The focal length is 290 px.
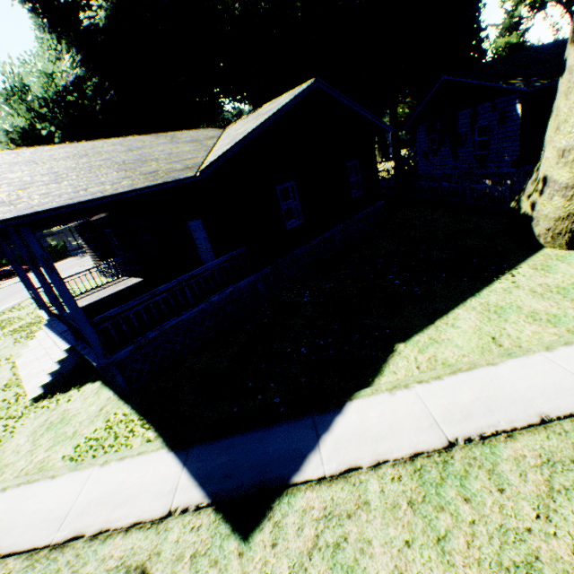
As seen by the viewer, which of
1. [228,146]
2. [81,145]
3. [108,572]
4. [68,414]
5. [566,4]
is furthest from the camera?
[566,4]

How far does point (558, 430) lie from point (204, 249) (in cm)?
1075

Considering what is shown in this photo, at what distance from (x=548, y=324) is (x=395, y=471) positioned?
174 inches

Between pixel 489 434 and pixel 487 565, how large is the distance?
154 centimetres

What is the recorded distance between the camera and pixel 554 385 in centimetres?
426

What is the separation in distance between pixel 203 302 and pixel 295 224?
4.79 metres

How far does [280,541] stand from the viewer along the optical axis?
3361 millimetres

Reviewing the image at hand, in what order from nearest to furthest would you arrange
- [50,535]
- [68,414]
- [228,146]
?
[50,535]
[68,414]
[228,146]

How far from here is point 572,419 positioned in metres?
3.75

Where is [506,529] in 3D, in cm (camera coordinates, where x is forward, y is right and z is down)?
(294, 225, 248)

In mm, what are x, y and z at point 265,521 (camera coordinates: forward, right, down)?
(3594, -264, 2937)

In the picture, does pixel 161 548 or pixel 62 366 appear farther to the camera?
pixel 62 366

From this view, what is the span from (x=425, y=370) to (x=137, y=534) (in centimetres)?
511

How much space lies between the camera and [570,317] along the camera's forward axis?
219 inches

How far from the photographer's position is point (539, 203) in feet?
27.7

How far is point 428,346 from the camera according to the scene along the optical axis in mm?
5879

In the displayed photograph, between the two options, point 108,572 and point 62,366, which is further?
point 62,366

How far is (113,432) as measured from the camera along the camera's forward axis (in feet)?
19.7

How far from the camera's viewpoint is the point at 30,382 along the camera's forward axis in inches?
346

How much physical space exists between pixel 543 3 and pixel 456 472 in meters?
67.0

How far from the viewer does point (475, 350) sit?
5.45 meters

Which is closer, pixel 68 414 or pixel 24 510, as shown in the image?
pixel 24 510

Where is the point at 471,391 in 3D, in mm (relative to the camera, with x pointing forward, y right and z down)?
(4539, 2915, 1653)
